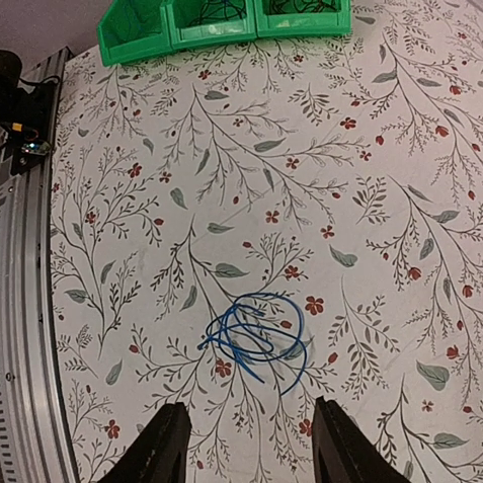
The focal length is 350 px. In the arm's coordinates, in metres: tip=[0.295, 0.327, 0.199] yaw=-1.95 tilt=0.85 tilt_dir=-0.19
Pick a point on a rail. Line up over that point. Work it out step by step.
Rail: pixel (19, 334)
Where the gripper would land: (297, 389)
Gap right in the image ≈ -0.322 m
Gap up in the image ≈ 0.047 m
Image right, in the arm's axes = (cos(yaw), sin(yaw)) = (cos(-1.95), sin(-1.95)) = (-0.370, -0.929)
Image up, in the arm's axes = (-sin(yaw), cos(yaw)) = (0.929, -0.370)
Move = gap right * image right + gap up * image up = -0.322 * (-0.370, -0.929) + 0.047 * (0.929, -0.370) = (0.163, 0.282) m
Target = tip + move = (0.295, 0.327) + (0.163, 0.282) = (0.458, 0.609) m
Distance to move = sqrt(0.163^2 + 0.282^2) = 0.326 m
Lined up before moving (within 0.02 m)? 0.326 >= 0.02, so no
